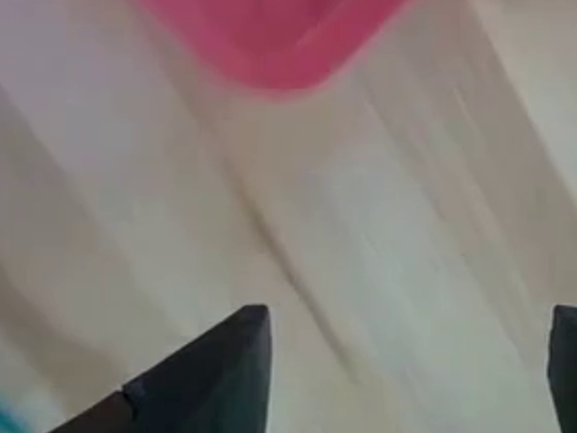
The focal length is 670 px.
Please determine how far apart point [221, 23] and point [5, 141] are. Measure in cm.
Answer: 7.2
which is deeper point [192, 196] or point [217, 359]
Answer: point [192, 196]
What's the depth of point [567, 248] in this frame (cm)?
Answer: 22.4
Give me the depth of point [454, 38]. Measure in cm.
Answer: 21.1
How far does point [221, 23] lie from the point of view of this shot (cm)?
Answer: 20.3
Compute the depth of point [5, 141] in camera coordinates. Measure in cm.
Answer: 20.5
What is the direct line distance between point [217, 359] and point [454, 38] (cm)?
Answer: 16.0
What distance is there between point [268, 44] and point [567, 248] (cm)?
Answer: 12.2
